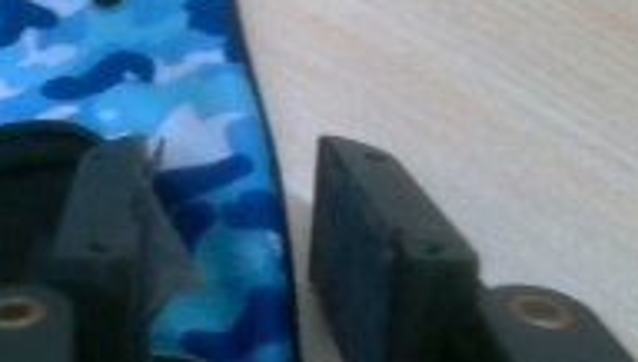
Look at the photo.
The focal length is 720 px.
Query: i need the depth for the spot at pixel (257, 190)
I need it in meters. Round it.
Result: It's about 0.10 m away.
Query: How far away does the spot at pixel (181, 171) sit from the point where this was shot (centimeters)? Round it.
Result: Estimated at 9 cm.
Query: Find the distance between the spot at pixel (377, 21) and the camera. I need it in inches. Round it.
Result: Roughly 5 in.
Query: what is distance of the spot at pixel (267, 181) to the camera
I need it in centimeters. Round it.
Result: Its depth is about 10 cm.
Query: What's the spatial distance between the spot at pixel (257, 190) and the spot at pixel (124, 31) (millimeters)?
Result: About 33 mm.
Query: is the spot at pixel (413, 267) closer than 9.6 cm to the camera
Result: yes
